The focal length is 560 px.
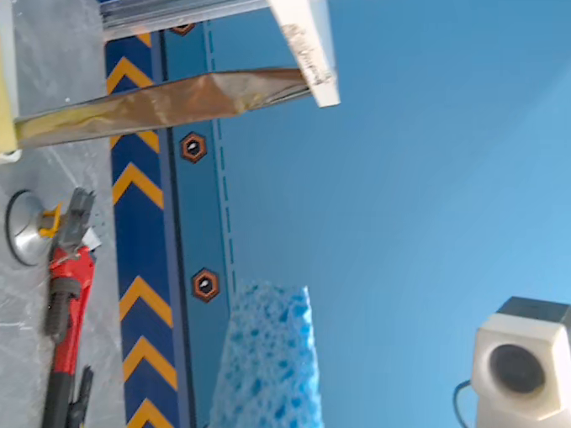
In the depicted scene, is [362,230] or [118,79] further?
[118,79]

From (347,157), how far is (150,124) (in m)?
0.429

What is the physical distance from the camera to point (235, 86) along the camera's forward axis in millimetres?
431

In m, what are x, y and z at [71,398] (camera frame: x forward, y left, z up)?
(0.623, 0.234, -0.184)

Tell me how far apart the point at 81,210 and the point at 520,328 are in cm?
46.0

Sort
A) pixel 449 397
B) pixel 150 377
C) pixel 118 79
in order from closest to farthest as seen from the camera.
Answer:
pixel 449 397, pixel 150 377, pixel 118 79

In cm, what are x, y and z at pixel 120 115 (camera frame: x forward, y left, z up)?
(44.5, 13.3, 7.5)

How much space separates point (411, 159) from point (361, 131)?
81 millimetres

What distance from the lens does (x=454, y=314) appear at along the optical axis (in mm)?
784

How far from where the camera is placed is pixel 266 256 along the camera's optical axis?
835 mm

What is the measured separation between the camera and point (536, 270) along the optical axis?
77.1cm

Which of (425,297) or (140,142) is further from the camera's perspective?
(140,142)

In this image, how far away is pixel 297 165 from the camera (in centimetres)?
83.9

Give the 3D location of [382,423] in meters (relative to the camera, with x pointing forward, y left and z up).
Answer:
(0.790, -0.128, -0.259)

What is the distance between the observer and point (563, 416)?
23.3 centimetres

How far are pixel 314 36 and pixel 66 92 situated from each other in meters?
0.522

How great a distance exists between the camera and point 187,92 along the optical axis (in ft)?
1.439

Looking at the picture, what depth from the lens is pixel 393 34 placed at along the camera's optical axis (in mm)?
830

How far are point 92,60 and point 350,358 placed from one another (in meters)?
0.536

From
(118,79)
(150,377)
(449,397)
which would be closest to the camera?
(449,397)

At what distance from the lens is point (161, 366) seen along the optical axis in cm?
84.4

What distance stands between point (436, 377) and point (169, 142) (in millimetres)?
499
